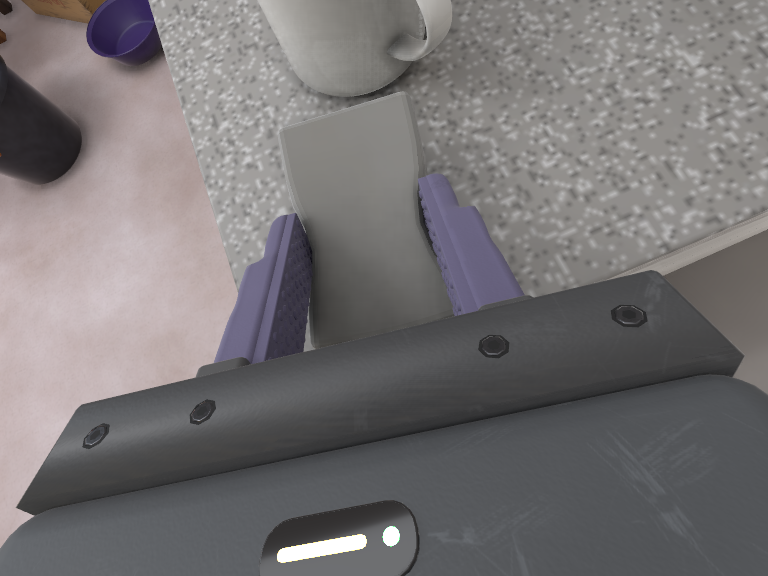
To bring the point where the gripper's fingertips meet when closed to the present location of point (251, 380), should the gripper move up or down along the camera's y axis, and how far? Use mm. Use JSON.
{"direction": "down", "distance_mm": 45}

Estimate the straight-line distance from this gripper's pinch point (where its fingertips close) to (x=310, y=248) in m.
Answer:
0.024

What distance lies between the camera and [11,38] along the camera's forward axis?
1582mm

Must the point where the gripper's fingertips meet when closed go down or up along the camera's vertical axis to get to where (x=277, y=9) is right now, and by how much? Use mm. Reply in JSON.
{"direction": "up", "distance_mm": 95}

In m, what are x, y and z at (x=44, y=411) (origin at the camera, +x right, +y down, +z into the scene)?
(-1.060, 0.386, 1.184)

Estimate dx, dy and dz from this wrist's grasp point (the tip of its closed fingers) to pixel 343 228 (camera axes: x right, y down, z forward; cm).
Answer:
(-0.8, 0.5, -0.1)

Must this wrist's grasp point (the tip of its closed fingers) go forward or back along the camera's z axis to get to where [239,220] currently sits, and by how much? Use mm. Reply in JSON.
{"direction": "forward", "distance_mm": 60}

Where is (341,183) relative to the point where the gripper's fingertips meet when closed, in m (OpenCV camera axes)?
(-0.009, -0.014, 0.004)

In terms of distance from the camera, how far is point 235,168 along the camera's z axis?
218 mm

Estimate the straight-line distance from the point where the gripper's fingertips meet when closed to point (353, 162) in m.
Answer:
0.024

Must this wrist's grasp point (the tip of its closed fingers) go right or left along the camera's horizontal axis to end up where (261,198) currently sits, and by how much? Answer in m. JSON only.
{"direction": "left", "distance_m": 0.060}

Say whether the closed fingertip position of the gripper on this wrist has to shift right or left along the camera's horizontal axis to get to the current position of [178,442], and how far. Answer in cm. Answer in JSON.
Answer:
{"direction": "left", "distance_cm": 2.5}

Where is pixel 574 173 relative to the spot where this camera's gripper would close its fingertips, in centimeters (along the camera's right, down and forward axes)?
(10.1, -2.8, 3.5)

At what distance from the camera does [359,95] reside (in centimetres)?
21.4

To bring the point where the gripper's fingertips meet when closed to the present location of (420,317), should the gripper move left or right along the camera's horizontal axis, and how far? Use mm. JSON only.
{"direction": "right", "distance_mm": 21}

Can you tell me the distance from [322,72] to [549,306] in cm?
18.6

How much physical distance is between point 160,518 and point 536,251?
0.562ft

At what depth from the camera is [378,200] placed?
14.9 cm

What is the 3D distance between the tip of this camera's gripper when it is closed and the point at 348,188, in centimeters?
1.4

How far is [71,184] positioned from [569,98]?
5.606ft
